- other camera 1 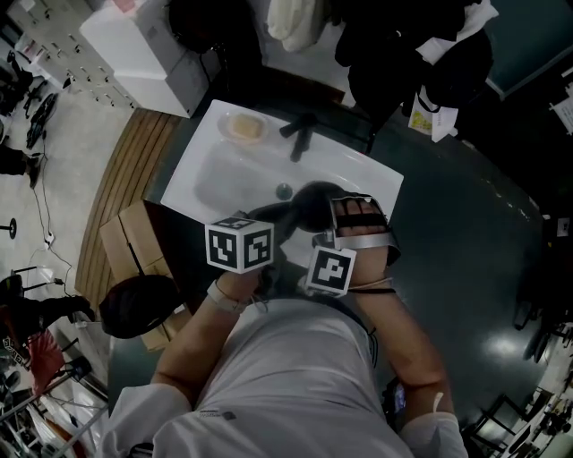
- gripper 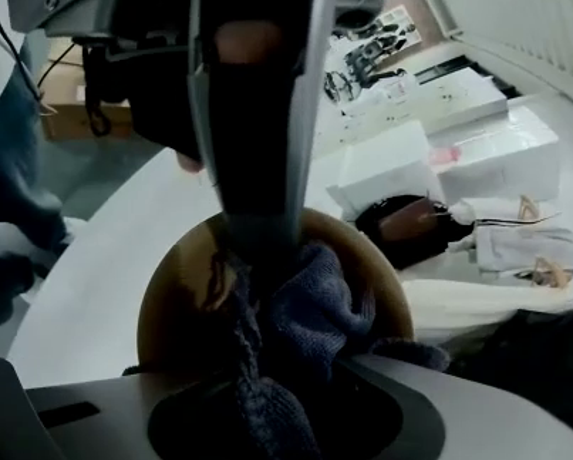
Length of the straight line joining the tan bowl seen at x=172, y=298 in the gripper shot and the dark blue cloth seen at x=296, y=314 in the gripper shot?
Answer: 6.6 cm.
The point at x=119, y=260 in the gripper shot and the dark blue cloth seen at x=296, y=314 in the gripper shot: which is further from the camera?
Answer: The point at x=119, y=260 in the gripper shot.
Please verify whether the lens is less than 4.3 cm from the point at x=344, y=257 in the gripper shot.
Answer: Nope.
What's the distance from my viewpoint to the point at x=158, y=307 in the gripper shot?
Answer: 10.2 cm.
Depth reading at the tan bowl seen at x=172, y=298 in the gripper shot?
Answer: 10.3 cm.
